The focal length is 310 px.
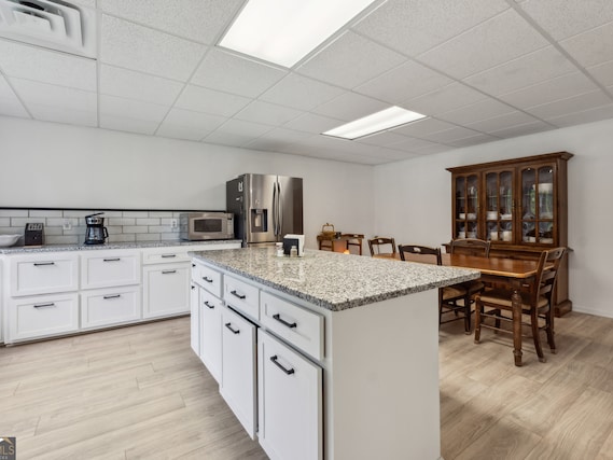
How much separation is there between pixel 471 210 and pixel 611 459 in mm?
3478

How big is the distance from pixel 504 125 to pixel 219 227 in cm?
375

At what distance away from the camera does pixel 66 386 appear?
209 cm

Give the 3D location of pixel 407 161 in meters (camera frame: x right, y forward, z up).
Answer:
(1.84, 5.71, 1.27)

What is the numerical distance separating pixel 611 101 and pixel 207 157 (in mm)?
4584

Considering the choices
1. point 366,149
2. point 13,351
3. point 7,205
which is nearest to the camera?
point 13,351

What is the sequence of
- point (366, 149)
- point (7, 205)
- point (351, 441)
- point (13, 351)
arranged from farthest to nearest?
point (366, 149) → point (7, 205) → point (13, 351) → point (351, 441)

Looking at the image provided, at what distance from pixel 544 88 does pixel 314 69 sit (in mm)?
2051

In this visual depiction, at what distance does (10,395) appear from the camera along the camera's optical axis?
1.94 meters

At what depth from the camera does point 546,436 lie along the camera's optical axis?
1.68m

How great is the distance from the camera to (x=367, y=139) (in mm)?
4309

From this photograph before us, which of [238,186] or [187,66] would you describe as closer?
[187,66]

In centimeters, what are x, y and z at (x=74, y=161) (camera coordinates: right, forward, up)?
(-276, 350, 82)

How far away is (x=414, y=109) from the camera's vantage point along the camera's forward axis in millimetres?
3170

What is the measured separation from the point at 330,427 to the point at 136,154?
3.99 metres

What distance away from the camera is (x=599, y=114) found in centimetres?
348

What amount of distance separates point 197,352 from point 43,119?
10.3 feet

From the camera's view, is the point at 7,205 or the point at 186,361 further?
the point at 7,205

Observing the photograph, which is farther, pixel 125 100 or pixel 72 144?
pixel 72 144

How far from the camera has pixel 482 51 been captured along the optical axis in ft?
6.91

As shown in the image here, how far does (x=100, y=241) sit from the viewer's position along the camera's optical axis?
10.8ft

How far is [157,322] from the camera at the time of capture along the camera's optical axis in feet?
11.3

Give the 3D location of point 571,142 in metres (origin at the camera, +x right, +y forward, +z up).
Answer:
(3.22, 3.89, 1.06)
